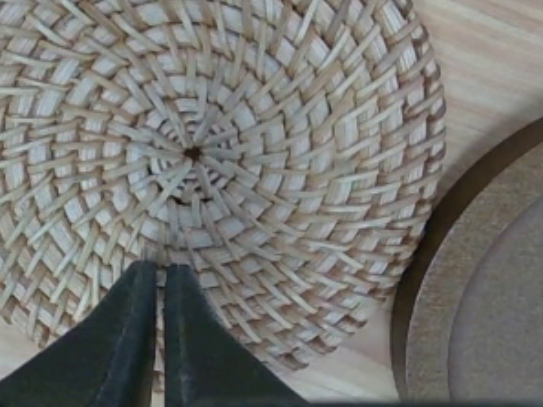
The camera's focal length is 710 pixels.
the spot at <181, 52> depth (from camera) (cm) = 14.0
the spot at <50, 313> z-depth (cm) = 15.3
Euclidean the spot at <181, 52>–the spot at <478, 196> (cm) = 6.7
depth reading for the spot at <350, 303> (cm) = 16.0
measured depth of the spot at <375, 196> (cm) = 15.3
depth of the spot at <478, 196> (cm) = 15.2
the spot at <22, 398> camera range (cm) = 7.6
